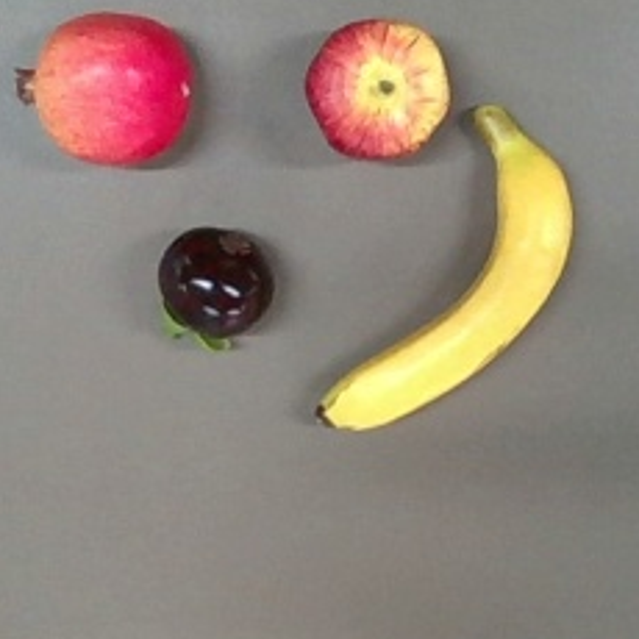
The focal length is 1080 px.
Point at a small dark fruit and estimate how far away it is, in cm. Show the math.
Position in the image: (215, 276)
Edge pixels: (216, 229), (216, 348)
Span in pixels = 348 − 229 = 119 px
Physical span ≈ 6.2 cm
Distance from the camera = focal length × physical span / span in pixels = 1080 × 6.2 / 119 = 56.3 cm
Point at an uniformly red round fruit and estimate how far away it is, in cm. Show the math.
Position in the image: (109, 81)
Edge pixels: (56, 29), (170, 143)
Span in pixels = √((170 − 56)² + (143 − 29)²) = 161 px
Physical span ≈ 7.7 cm
Distance from the camera = focal length × physical span / span in pixels = 1080 × 7.7 / 161 = 51.7 cm
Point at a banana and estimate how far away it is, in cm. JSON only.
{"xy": [462, 340], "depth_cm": 57.1}
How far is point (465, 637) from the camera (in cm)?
65.1
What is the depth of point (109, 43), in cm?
51.6
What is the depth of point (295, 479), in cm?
63.1
